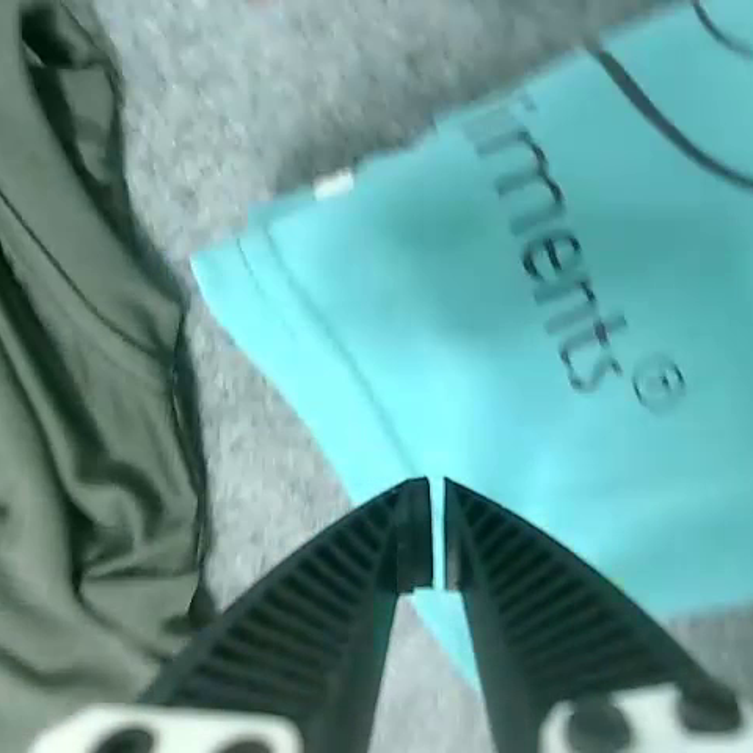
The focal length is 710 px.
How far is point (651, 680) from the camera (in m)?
0.08
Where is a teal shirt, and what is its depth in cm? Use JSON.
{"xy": [647, 314], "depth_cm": 16.3}
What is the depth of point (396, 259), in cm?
16.1
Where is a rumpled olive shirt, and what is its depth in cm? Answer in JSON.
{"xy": [66, 408], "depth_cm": 19.0}
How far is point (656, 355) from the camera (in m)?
0.17
